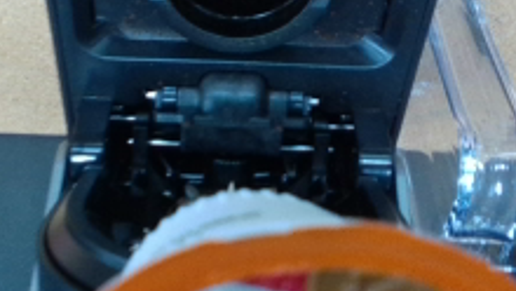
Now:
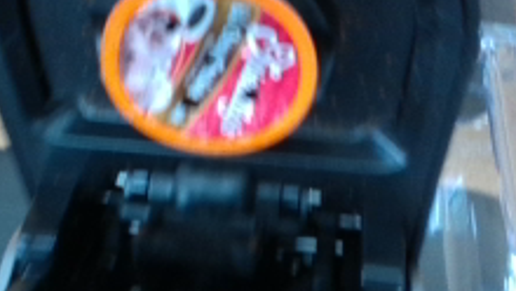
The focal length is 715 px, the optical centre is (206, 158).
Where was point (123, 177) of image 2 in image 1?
[153, 92]
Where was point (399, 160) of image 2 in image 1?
[385, 56]
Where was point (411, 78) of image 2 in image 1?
out of view
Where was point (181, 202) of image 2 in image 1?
[208, 107]
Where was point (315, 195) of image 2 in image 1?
[314, 99]
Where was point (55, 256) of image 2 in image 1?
[106, 157]
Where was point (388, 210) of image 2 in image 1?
[373, 104]
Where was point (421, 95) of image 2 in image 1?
[404, 0]
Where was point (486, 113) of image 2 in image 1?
[430, 45]
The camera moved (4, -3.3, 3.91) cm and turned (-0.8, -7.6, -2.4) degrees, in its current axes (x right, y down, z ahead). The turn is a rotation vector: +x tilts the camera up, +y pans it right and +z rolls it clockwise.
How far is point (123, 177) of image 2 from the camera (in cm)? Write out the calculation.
In image 1: (153, 92)
Lens distortion: small
With the camera's turn undone = (153, 92) rotated by (0.8, 7.6, 2.4) degrees = (251, 82)
Parallax in x = 251 - 123 = 128 px
Pixels from centre = 251 - 206 = 45 px
Depth = (focal length · move right - pixels from centre · move ahead) / parallax = (715 · 4 - 45 · 3.91) / 128 = (2860 - 175.95) / 128 = 2684.05 / 128 = 21.0 cm
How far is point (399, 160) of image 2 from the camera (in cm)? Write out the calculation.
In image 1: (385, 56)
Lens distortion: small
With the camera's turn undone = (385, 56) rotated by (0.8, 7.6, 2.4) degrees = (495, 51)
Parallax in y = 51 - 160 = -109 px
Pixels from centre = 51 - 158 = -107 px
Depth = (focal length · move down - pixels from centre · move ahead) / parallax = (715 · (-3.3) - (-107) · 3.91) / (-109) = (-2359.5 - (-418.37)) / (-109) = -1941.13 / (-109) = 17.8 cm
